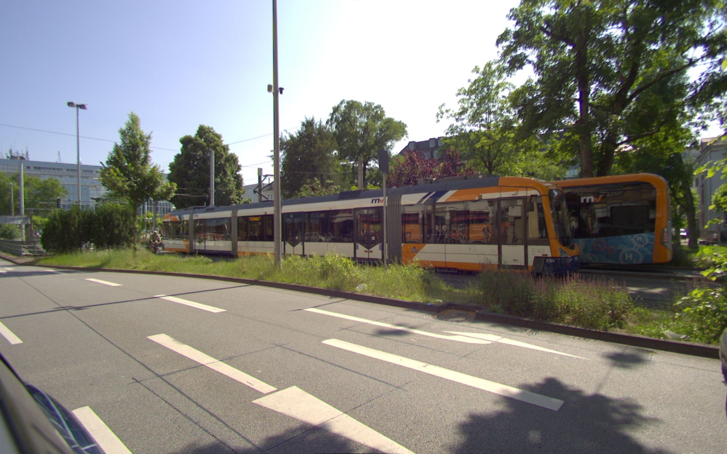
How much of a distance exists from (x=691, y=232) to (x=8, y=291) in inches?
789

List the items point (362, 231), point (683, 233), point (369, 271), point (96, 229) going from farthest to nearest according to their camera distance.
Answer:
point (96, 229), point (362, 231), point (683, 233), point (369, 271)

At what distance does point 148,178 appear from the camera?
18484 millimetres

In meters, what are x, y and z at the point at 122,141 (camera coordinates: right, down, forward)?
(-11.62, -4.03, 18.63)

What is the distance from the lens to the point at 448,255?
13188 millimetres

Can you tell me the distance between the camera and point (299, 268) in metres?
11.3

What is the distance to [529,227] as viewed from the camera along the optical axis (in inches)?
447

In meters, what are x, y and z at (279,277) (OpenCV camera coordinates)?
(-2.32, 1.47, 11.13)

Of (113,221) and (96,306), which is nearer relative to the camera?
(96,306)

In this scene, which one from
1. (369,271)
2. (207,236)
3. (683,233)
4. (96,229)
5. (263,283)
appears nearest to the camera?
(369,271)

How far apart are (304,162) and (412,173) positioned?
997 cm

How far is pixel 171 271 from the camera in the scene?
1465cm

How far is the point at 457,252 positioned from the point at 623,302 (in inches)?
277

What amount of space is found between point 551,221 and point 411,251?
496 cm

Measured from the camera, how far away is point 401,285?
8.64 meters

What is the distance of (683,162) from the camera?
102 ft

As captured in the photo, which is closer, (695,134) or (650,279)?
(650,279)

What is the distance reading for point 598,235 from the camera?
13.3 m

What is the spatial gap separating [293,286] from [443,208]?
6.82m

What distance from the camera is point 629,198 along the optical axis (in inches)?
500

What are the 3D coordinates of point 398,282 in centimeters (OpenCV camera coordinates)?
(95, 130, 888)

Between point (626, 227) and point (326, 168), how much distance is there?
24.5 metres
